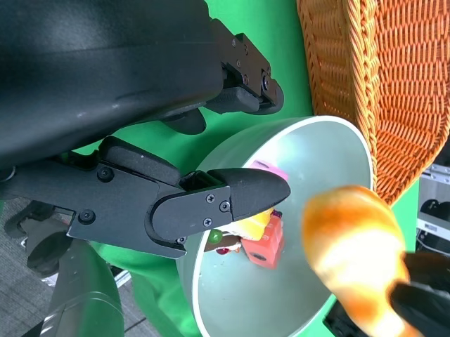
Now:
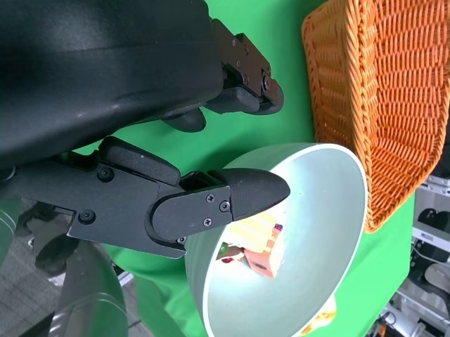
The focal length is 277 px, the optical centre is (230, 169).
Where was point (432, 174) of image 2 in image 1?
[436, 161]
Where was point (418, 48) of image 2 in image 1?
[422, 19]
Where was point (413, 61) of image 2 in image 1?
[417, 34]
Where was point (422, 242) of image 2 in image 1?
[426, 233]
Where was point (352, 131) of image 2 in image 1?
[355, 107]
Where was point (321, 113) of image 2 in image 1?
[320, 91]
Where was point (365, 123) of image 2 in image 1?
[368, 96]
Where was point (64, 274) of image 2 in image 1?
[57, 274]
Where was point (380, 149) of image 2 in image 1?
[383, 133]
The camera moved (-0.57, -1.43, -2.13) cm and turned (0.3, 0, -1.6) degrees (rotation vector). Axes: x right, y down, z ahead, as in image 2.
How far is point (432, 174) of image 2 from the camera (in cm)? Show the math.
In image 1: (436, 161)
Lens distortion: small
With the camera's turn undone = (436, 161) rotated by (-0.3, 0, 1.6) degrees = (436, 168)
Disparity in y = 168 - 174 = -6 px, too small to triangulate
Estimated depth ≈ 95.7 cm
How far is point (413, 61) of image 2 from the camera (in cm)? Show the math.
In image 1: (417, 34)
Lens distortion: small
With the camera's turn undone = (417, 34) rotated by (-0.3, 0, 1.6) degrees = (420, 41)
Disparity in y = 41 - 61 = -20 px
Pixels from centre = 41 - 169 = -128 px
Depth = (focal length · move down - pixels from centre · move ahead) / disparity = (277 · (-1.43) - (-128) · (-2.13)) / (-20) = (-396.11 - 272.64) / (-20) = -668.75 / (-20) = 33.4 cm
